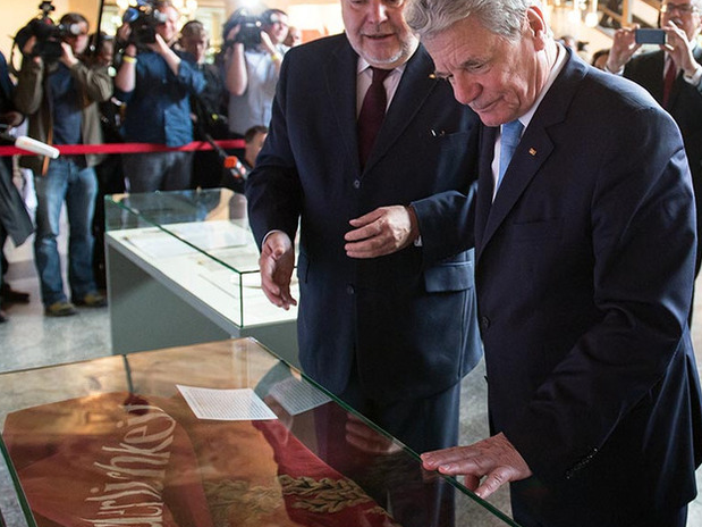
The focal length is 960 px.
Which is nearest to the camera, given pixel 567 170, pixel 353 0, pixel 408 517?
pixel 408 517

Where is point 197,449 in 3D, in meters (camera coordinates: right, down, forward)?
(-0.24, 0.30, 1.54)

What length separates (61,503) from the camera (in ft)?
4.45

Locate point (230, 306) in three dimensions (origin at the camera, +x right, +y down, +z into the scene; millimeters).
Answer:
(-338, 121, 2732)

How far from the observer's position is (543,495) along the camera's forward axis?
1.66 metres

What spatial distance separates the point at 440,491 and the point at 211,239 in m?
2.03

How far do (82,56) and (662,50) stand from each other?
3497 millimetres

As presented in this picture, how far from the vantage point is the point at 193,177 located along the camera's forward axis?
6.34m

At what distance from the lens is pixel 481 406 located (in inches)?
166

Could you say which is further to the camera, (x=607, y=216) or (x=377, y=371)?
(x=377, y=371)

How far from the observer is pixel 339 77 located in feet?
7.20

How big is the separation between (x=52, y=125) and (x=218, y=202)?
2.39 metres

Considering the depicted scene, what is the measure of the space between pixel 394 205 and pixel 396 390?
0.43 m

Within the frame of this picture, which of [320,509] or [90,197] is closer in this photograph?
[320,509]

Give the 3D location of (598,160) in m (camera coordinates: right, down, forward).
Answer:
(0.39, -0.16, 1.47)

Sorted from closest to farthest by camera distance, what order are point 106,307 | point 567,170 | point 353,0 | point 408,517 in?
point 408,517 < point 567,170 < point 353,0 < point 106,307

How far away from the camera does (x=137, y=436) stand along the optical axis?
1.58m

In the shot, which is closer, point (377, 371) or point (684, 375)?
point (684, 375)

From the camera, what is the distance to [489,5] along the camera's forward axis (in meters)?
1.45

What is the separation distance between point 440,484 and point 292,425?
371mm

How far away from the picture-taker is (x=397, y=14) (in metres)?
2.08

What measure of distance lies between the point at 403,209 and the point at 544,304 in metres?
0.52

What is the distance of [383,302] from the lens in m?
2.18
